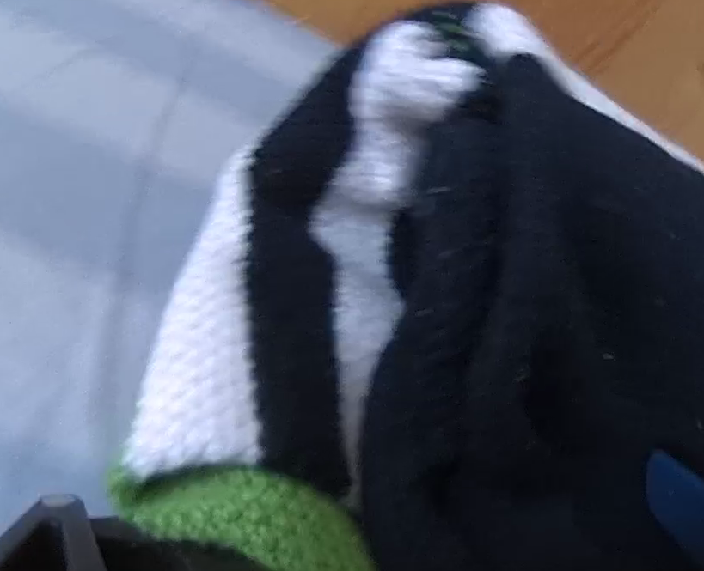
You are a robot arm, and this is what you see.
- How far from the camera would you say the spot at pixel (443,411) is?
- approximately 10.4 cm
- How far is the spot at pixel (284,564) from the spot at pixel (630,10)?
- approximately 44.7 cm
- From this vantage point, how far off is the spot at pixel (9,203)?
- approximately 18.1 cm
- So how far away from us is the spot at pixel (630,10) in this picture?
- approximately 40.1 cm
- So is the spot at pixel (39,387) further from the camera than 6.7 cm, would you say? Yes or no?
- yes
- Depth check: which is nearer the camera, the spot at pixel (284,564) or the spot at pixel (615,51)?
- the spot at pixel (284,564)
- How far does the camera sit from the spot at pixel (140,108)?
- approximately 24.6 cm
